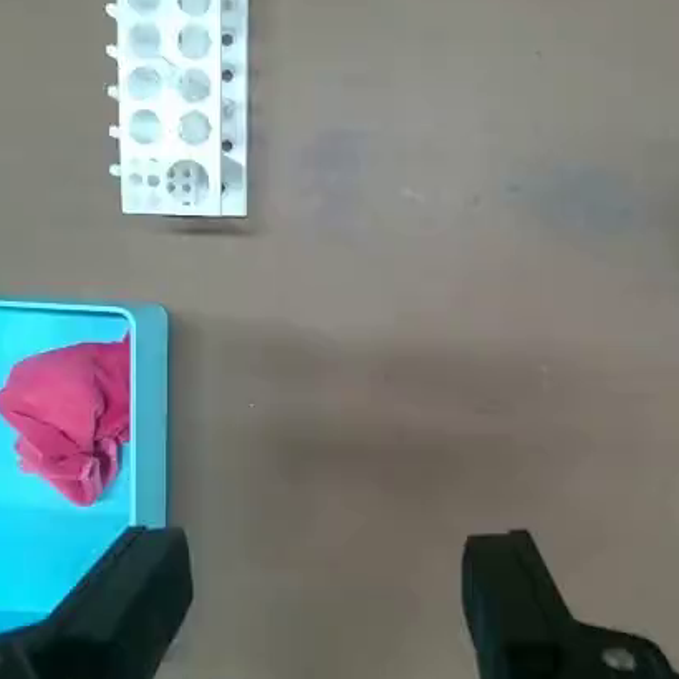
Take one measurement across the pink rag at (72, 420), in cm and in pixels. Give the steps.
Real span ≈ 13.6 cm
Edges: (59, 350), (88, 504)
Span in the image = √((88 − 59)² + (504 − 350)²) = 157 px
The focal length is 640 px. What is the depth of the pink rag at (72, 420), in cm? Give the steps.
Depth = focal length × real span / span in the image = 640 × 13.6 / 157 = 55.4 cm
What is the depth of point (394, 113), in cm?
52.8
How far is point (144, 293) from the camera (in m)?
0.56
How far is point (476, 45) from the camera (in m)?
0.52
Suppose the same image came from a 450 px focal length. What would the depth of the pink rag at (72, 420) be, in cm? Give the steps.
Depth = focal length × real span / span in the image = 450 × 13.6 / 157 = 39.0 cm
